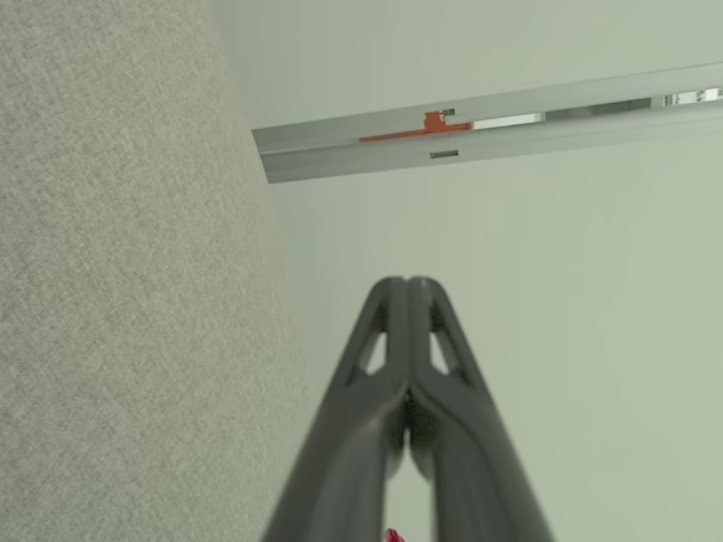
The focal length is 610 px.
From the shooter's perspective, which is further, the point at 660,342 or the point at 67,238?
the point at 660,342

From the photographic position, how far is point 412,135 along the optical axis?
2.434 feet

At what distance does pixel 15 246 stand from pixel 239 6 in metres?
0.562

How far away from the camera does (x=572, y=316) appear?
84.0 cm

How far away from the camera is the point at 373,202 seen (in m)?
0.795

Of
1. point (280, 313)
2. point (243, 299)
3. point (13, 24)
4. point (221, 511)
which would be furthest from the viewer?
point (280, 313)

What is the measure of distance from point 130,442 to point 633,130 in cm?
64.9

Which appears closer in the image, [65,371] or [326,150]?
[65,371]

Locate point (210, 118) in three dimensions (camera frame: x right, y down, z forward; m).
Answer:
(-0.086, -0.089, 0.350)

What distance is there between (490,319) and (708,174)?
33.9 centimetres

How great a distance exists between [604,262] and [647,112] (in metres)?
0.206

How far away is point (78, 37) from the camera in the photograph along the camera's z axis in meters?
0.240

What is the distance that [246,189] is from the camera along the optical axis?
39.6 cm

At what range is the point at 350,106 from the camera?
726 mm

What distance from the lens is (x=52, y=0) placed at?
0.746 feet

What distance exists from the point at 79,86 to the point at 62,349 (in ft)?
0.334

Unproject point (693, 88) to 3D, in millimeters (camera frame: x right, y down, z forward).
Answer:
(373, -205, 649)

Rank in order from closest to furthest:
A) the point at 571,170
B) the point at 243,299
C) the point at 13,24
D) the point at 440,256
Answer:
the point at 13,24
the point at 243,299
the point at 571,170
the point at 440,256

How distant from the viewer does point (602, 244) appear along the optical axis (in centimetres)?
77.5

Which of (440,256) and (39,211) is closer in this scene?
(39,211)

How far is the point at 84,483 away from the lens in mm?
221

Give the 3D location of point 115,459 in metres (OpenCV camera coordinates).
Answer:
(-0.095, 0.073, 0.238)

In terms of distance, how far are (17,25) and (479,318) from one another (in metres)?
0.735
